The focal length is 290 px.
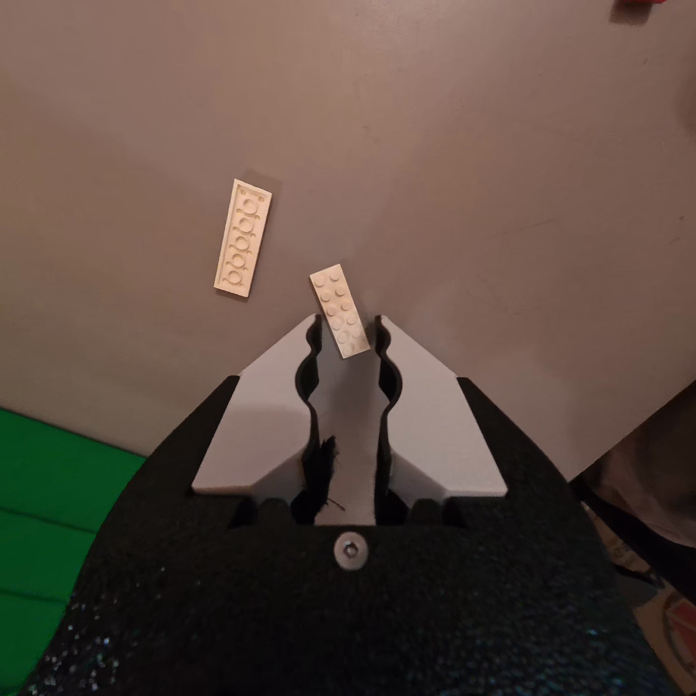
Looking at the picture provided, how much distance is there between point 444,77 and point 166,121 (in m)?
0.12

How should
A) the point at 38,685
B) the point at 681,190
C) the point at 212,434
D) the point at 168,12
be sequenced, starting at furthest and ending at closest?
the point at 681,190, the point at 168,12, the point at 212,434, the point at 38,685

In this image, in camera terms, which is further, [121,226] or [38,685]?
[121,226]

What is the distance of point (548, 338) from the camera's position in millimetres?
172

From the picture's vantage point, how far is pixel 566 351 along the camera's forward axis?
0.18 metres

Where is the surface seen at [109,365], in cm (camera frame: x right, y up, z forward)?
(-12.5, -0.9, 15.3)

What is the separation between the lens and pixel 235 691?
0.120 feet

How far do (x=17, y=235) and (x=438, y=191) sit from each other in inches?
7.42

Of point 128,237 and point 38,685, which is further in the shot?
point 128,237

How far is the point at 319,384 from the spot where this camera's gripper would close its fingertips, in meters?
0.04

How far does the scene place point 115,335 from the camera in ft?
0.48

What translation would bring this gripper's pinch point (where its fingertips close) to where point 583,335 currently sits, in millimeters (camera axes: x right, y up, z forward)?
(139, -8, 21)

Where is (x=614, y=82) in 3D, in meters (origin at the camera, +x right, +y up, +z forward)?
(0.115, 0.115, 0.127)

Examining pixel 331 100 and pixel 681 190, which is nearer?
pixel 331 100

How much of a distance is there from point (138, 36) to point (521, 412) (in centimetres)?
26.0

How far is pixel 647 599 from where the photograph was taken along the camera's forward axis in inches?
12.89

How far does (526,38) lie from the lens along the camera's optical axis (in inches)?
4.66

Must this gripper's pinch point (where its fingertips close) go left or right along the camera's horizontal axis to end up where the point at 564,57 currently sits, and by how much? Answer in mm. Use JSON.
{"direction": "right", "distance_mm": 90}

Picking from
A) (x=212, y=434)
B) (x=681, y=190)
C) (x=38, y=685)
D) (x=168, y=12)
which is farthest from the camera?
(x=681, y=190)

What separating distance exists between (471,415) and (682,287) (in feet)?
0.61

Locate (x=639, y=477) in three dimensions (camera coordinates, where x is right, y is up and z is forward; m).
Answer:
(0.286, -0.127, 0.286)

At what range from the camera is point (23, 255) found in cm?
13.1

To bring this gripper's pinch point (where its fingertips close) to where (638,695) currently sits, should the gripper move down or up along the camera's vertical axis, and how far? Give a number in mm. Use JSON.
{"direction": "down", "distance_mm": 60}

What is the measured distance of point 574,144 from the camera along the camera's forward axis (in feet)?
0.44

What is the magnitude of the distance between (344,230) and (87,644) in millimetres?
144

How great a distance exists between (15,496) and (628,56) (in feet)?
1.05

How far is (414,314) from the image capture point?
15.9 cm
